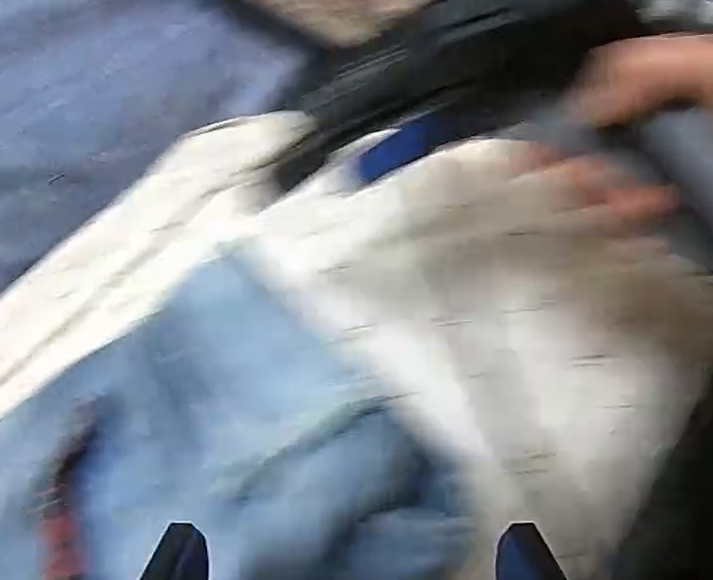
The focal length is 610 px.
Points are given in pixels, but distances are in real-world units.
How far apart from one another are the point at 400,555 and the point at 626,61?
0.203 m

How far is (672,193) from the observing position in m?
0.191

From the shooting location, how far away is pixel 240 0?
2.185 ft

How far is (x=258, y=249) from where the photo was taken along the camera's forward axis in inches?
16.67

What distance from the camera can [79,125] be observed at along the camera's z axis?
0.564m

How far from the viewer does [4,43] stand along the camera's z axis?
517mm

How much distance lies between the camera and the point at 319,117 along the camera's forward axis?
210 millimetres

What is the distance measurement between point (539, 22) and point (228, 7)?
0.582 metres

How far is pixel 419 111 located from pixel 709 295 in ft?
0.722

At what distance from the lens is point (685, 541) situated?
20.5 centimetres

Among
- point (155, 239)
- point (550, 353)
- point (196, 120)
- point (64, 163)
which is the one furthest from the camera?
point (196, 120)

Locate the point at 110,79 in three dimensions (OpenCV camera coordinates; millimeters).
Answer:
(-256, -230, 583)

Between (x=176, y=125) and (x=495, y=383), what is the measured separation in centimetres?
47.3

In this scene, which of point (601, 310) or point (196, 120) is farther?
point (196, 120)

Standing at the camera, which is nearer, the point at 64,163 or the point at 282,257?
the point at 282,257

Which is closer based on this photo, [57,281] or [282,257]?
[282,257]

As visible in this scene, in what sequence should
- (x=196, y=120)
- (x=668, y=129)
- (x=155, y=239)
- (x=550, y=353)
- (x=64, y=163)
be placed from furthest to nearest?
(x=196, y=120)
(x=64, y=163)
(x=155, y=239)
(x=550, y=353)
(x=668, y=129)

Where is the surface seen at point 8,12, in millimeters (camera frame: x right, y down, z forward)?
(-359, -307, 519)

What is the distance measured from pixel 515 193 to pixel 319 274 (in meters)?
0.148

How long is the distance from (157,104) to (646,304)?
1.702ft

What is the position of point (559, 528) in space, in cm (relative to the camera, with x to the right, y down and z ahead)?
(9.0, 10.2, 24.0)

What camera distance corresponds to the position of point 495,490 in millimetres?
259

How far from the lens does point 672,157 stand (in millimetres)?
185
